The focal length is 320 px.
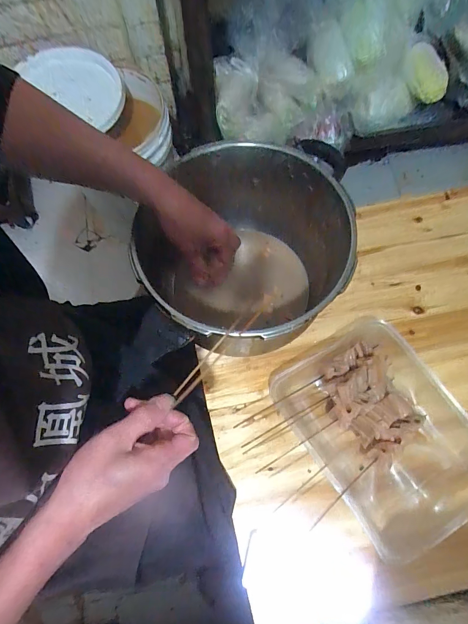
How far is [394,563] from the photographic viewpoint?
1.371 feet

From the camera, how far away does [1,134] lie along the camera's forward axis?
0.410 meters

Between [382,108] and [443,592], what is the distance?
115.5cm

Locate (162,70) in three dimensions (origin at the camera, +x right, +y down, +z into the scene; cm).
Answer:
(-22.8, -73.3, 116.8)

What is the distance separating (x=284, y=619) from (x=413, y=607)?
189 mm

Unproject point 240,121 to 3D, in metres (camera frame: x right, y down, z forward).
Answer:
(0.016, -0.526, 1.046)

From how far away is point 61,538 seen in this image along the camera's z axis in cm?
23.6

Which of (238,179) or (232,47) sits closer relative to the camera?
(238,179)

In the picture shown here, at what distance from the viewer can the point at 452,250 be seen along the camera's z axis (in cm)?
65.0

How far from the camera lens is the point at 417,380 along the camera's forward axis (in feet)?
1.748

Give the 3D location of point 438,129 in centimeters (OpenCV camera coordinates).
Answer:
(61.7, -52.5, 110.3)

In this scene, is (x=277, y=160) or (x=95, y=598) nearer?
(x=277, y=160)

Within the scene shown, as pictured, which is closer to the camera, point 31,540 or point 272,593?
point 31,540

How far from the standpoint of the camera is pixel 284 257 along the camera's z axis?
62.3cm

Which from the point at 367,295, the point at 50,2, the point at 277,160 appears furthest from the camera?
the point at 50,2

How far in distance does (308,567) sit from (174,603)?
64.9 centimetres

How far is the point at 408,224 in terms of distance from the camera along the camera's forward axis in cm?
67.7

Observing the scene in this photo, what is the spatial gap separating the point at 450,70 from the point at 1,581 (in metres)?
1.307

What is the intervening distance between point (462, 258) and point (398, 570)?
21.74 inches

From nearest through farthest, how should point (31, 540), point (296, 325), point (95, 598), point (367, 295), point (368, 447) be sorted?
point (31, 540) → point (296, 325) → point (368, 447) → point (367, 295) → point (95, 598)

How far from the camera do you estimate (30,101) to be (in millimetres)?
373

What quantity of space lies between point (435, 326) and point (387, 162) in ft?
3.190

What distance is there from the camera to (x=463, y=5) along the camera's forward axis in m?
1.030
